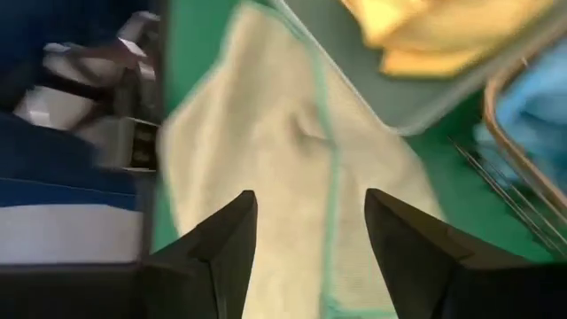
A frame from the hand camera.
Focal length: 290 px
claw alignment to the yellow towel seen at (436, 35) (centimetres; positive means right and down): +9.5, -6.7
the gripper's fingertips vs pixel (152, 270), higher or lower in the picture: higher
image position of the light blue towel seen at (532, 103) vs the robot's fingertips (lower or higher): higher
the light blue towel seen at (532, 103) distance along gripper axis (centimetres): 5.4
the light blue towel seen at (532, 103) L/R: right
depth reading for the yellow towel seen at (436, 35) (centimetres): 19.4
